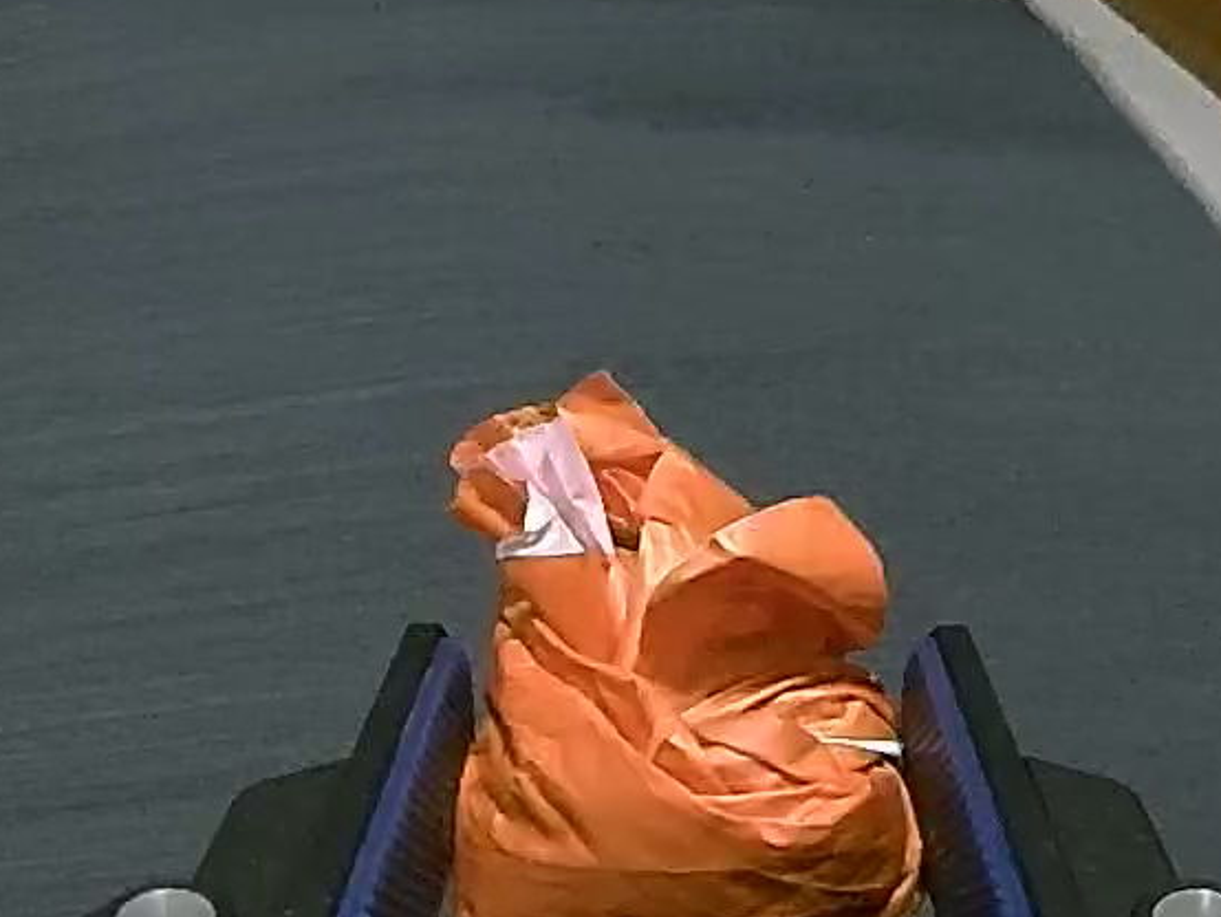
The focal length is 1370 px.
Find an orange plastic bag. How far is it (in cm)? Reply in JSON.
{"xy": [684, 814], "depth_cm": 9.5}
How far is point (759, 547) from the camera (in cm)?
11.1
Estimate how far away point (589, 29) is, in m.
0.284
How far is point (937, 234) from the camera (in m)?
0.247
